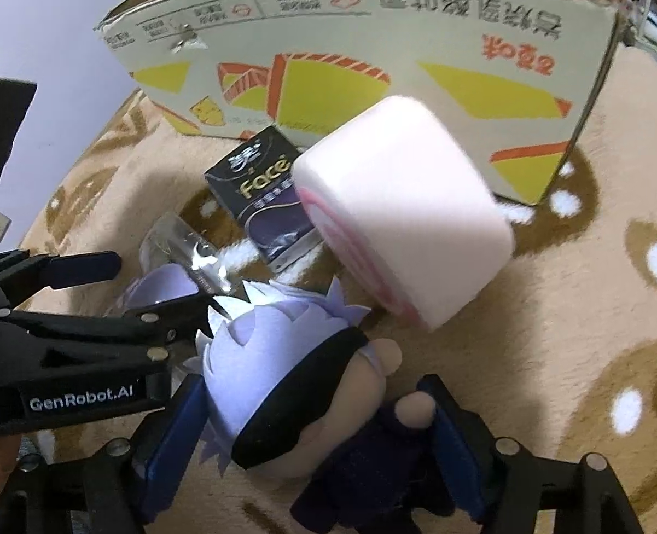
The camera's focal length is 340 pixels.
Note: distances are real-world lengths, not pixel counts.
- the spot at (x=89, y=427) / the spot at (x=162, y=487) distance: 14.6cm.
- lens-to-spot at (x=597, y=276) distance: 12.6cm.
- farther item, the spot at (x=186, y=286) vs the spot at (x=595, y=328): The spot at (x=186, y=286).
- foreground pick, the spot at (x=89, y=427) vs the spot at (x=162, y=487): The spot at (x=162, y=487).
